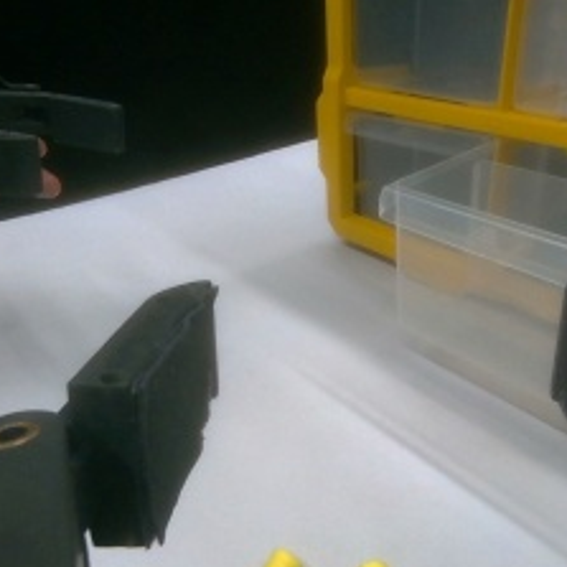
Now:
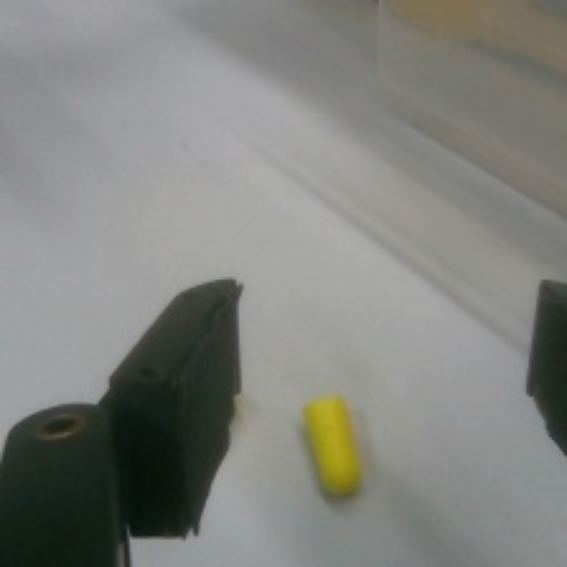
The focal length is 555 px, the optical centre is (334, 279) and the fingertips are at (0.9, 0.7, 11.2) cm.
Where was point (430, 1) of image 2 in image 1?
[434, 270]
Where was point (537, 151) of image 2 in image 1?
[523, 372]
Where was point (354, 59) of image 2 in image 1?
[377, 309]
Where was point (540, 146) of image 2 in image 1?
[524, 368]
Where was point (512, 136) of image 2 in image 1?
[502, 361]
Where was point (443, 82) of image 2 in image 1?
[447, 324]
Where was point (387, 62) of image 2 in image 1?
[404, 310]
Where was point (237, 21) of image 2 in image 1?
[285, 280]
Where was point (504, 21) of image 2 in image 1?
[486, 283]
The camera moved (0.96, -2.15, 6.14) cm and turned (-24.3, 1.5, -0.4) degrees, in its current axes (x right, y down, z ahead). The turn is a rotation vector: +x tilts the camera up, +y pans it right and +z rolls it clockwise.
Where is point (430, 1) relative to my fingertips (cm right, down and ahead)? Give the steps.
In image 1: (434, 270)
Lens distortion: small, but the parallax is too slight for a reliable depth
Estimated depth ≈ 18.6 cm
Right of the camera = (x - centre x) * depth / focal length = (430 - 334) * 18.6 / 555 = 3.2 cm
Down from the camera = (y - centre y) * depth / focal length = (1 - 279) * 18.6 / 555 = -9.3 cm
From the fingertips = (right, down, depth) - fingertips = (3.2, -9.3, 18.6) - (0.9, 0.7, 11.2) = (2.3, -10.0, 7.4) cm
Between the fingers? no
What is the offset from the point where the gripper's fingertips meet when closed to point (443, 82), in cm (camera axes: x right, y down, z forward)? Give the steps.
In image 1: (447, 324)
Lens distortion: small
With the camera's turn undone = (447, 324) rotated by (24.3, -1.5, 0.4) degrees = (438, 82)
Parallax in x = 438 - 443 = -5 px, too small to triangulate
Estimated depth ≈ 19.8 cm
Right of the camera = (x - centre x) * depth / focal length = (443 - 334) * 19.8 / 555 = 3.9 cm
Down from the camera = (y - centre y) * depth / focal length = (82 - 279) * 19.8 / 555 = -7.0 cm
From the fingertips = (right, down, depth) - fingertips = (3.9, -7.0, 19.8) - (0.9, 0.7, 11.2) = (3.0, -7.7, 8.6) cm
Between the fingers? no
